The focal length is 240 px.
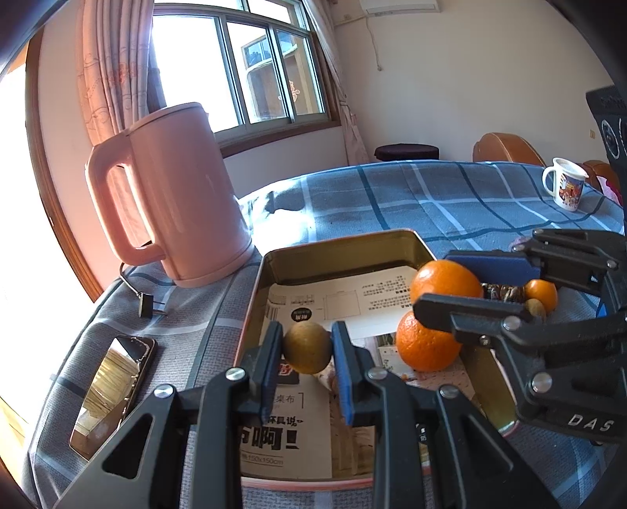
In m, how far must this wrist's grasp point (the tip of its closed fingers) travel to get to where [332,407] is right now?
0.059

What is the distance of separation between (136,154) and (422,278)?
29.5 centimetres

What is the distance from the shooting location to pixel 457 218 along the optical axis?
0.295 m

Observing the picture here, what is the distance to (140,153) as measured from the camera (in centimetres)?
19.7

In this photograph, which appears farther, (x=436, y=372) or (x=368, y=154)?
(x=368, y=154)

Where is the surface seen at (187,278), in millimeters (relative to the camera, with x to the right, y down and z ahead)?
(-157, 14, 287)

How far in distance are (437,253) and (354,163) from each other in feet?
7.383

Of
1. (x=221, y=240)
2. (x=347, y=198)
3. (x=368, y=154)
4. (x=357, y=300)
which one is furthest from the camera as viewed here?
(x=368, y=154)

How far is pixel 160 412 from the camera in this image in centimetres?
5.4

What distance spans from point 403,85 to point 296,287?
2.540 meters

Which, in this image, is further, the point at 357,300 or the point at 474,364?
the point at 357,300

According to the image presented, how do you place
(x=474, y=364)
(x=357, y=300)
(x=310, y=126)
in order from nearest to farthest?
(x=474, y=364)
(x=357, y=300)
(x=310, y=126)

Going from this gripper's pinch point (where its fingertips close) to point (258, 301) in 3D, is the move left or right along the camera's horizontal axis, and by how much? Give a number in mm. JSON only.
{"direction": "left", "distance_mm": 38}

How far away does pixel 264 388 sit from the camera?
0.238 feet

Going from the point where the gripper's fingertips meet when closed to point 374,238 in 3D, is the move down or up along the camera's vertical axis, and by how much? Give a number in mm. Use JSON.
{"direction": "up", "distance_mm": 63}

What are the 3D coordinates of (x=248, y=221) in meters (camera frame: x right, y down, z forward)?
(-0.100, -0.080, 0.399)

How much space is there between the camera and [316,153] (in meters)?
1.805

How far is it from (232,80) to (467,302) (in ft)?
5.102

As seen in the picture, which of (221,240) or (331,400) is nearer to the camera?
(331,400)

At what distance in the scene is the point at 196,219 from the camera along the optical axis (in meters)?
0.264

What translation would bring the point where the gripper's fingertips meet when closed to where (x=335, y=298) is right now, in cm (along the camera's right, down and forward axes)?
(2.7, -0.6, 9.4)

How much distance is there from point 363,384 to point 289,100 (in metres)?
1.927

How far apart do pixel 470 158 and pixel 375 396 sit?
2.652 metres

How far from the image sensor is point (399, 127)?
2025 mm

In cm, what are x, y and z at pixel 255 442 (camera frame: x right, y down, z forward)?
(-3.2, 10.7, 11.6)

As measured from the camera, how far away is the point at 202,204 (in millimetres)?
263

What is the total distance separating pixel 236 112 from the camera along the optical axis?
3.814 feet
